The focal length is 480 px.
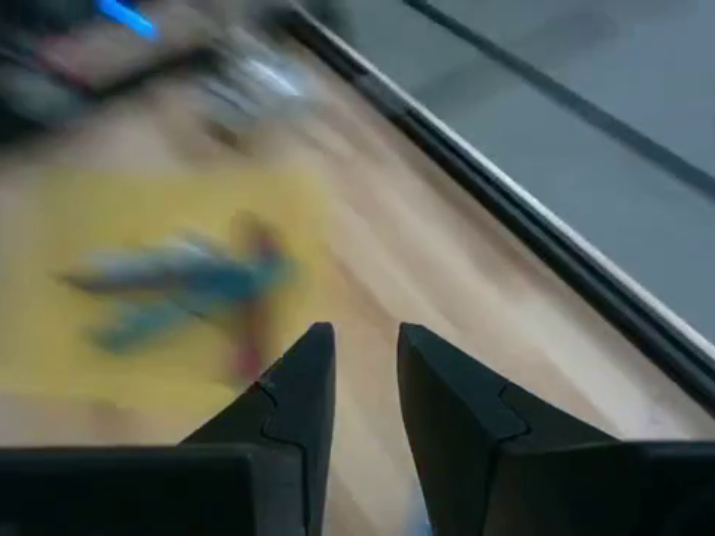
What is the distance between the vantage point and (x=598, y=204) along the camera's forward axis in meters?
1.472

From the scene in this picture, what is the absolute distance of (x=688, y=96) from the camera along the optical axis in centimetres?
170.2

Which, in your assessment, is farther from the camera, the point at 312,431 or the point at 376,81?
the point at 376,81

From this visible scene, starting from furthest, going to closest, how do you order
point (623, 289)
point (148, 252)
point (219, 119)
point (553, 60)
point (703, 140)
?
1. point (553, 60)
2. point (703, 140)
3. point (219, 119)
4. point (148, 252)
5. point (623, 289)

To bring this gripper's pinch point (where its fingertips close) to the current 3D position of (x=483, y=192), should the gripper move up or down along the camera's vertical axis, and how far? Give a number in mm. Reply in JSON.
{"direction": "up", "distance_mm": 82}

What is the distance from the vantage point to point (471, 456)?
2.74 inches

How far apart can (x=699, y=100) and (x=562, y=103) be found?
43.3 centimetres

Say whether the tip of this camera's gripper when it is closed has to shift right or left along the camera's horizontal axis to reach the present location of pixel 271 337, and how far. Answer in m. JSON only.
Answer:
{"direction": "left", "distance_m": 0.068}

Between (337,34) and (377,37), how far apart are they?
5.386 ft

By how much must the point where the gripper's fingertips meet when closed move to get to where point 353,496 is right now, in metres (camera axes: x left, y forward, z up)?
(0.006, 0.189, -0.123)

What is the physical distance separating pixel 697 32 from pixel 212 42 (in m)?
2.115

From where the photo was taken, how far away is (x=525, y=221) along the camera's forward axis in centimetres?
39.3

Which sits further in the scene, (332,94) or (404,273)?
(332,94)

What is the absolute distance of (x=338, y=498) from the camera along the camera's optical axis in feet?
0.983

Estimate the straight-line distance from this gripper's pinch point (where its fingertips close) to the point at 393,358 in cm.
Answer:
24.4

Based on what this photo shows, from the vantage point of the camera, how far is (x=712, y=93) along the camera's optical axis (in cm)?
170.2

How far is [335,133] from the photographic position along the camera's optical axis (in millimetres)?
486

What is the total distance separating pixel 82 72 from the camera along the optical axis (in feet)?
1.825

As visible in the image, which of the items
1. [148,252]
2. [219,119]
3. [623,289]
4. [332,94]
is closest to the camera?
[623,289]

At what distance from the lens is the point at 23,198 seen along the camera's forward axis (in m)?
0.470

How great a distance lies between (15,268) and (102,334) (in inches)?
4.94

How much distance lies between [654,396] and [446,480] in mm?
301

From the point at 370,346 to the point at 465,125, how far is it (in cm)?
149.9

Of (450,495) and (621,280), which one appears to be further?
(621,280)

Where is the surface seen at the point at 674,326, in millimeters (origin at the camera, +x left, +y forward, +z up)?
(-211, 335, -39)

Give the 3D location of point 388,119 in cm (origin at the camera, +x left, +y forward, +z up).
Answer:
(-3.0, 49.1, 14.9)

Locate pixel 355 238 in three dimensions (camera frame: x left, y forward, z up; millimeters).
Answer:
(2, 411, 24)
